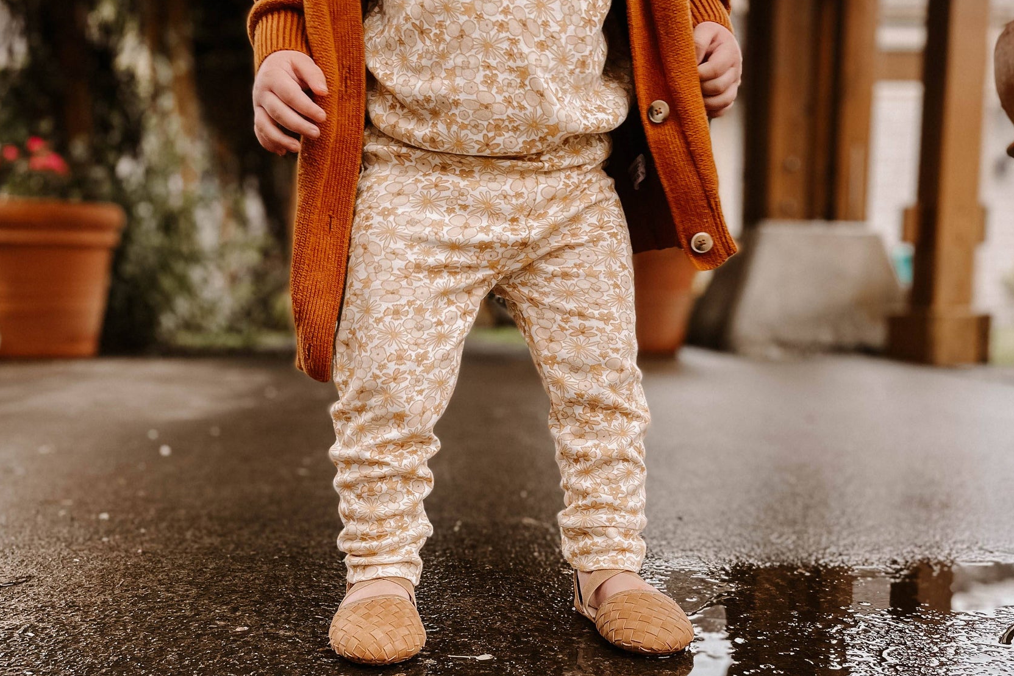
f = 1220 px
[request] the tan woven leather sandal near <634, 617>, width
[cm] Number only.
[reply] 4.9
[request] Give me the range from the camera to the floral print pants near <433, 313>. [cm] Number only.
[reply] 98.7
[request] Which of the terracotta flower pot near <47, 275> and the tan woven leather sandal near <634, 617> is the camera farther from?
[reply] terracotta flower pot
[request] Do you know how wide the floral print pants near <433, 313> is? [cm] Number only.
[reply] 24.5
